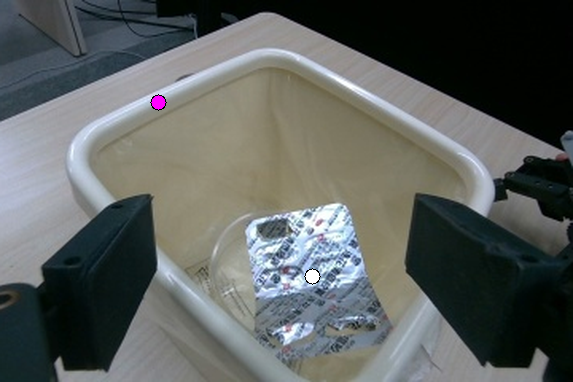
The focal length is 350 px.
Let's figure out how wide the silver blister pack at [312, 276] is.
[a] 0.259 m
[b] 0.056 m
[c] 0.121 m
b
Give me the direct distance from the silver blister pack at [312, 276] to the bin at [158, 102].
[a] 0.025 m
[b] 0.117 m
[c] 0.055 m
b
